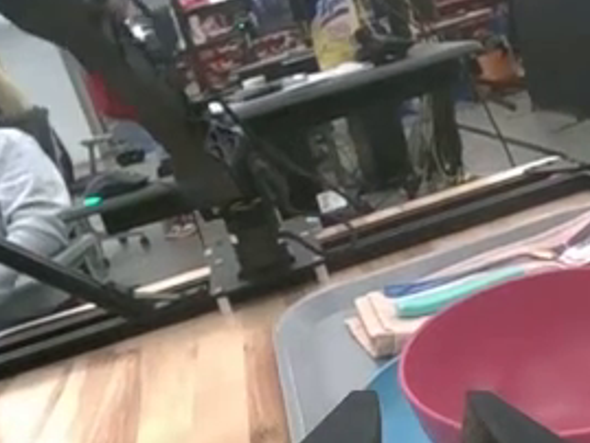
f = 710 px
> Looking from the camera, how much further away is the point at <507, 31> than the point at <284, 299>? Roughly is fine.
~3740 millimeters
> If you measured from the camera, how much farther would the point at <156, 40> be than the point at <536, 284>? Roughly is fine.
~293 millimeters
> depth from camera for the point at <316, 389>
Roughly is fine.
~516 millimeters
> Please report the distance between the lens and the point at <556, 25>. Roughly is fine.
~4101 millimeters
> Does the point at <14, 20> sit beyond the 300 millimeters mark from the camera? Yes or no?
Yes
